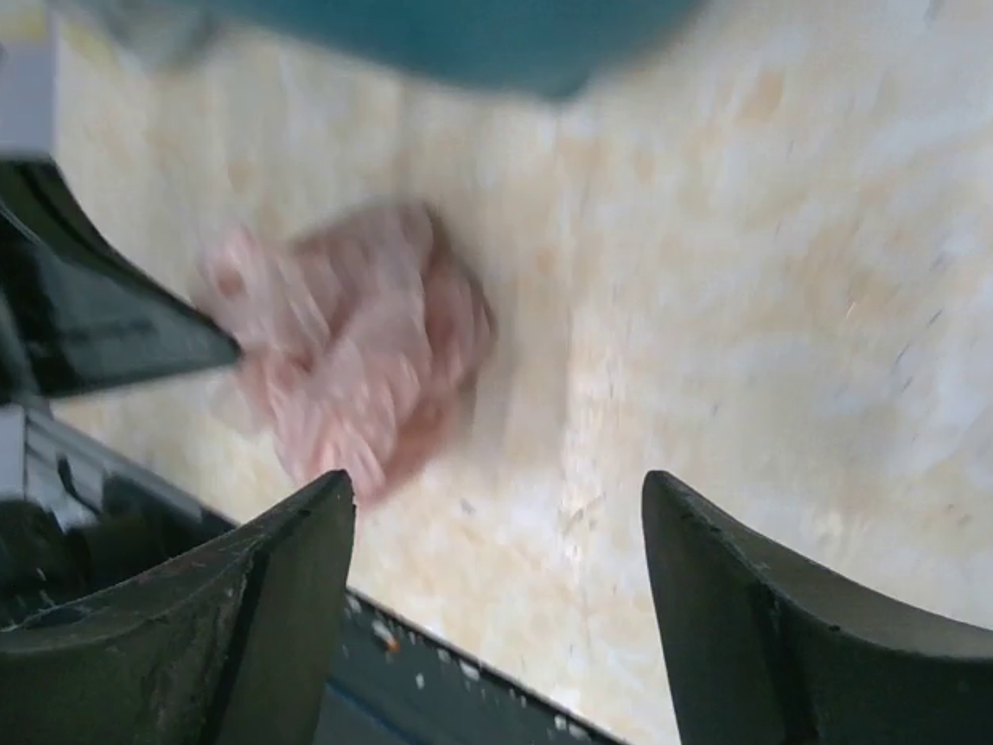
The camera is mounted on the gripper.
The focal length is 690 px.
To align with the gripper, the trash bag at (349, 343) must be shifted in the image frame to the right.
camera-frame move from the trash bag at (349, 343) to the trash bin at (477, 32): 0.058 m right, 0.099 m up and 0.065 m back
